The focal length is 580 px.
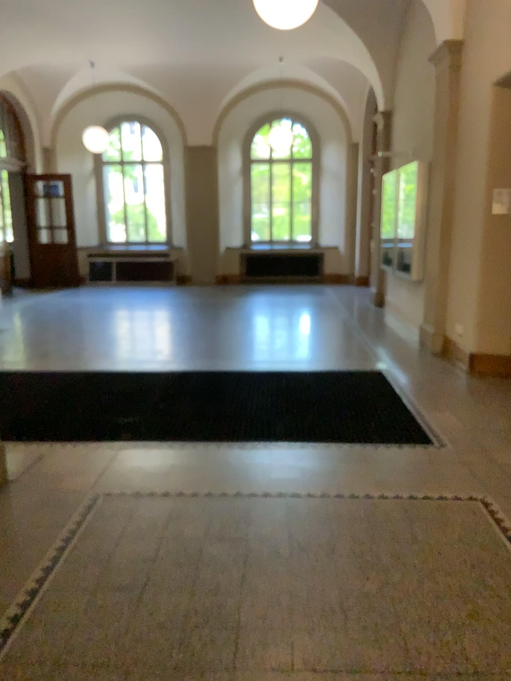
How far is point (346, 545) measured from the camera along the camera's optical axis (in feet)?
8.71

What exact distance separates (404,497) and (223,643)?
1.41 metres

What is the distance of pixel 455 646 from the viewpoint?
6.64ft

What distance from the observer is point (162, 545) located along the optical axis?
2.67m

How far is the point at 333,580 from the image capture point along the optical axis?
240 cm

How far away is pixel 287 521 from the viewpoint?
9.41ft

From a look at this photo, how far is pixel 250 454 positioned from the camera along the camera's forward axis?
3.68 meters

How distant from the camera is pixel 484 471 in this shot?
11.2 ft

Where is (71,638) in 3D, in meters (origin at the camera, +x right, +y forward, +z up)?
(-0.66, 2.08, -1.10)

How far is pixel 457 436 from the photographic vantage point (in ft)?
13.0

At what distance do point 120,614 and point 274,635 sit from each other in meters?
0.60

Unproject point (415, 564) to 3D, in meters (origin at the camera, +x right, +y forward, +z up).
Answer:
(0.70, 2.50, -1.00)

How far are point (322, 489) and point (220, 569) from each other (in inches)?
35.6

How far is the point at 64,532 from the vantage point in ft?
9.15

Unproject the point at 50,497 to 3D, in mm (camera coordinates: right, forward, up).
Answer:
(-1108, 3141, -894)
